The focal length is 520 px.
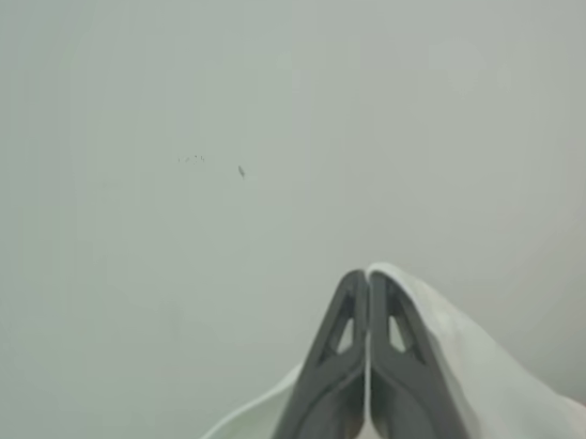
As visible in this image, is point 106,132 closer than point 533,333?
Yes

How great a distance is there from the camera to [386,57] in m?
0.46

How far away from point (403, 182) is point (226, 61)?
18.4cm

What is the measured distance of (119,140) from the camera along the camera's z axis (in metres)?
0.44

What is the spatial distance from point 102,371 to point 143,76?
0.813ft

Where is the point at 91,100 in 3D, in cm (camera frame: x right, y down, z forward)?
(-15.3, -9.0, 42.9)

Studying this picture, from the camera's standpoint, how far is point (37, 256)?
437mm

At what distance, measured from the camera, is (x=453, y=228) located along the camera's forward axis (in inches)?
19.52

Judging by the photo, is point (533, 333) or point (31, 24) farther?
point (533, 333)

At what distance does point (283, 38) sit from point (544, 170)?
0.929 ft

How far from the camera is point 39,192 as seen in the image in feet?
1.41

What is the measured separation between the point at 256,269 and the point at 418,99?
0.695ft

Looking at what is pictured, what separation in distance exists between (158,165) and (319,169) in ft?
0.43

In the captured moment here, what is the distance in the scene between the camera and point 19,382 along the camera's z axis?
448 mm

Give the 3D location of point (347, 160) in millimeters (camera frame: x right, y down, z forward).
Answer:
(49, -52, 469)

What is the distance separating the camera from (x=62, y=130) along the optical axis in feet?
1.41

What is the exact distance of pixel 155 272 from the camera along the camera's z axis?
1.491ft

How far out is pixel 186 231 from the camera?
1.489 ft

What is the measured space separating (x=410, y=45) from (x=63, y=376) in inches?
16.27

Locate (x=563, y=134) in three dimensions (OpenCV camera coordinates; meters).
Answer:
(0.272, -0.088, 0.503)
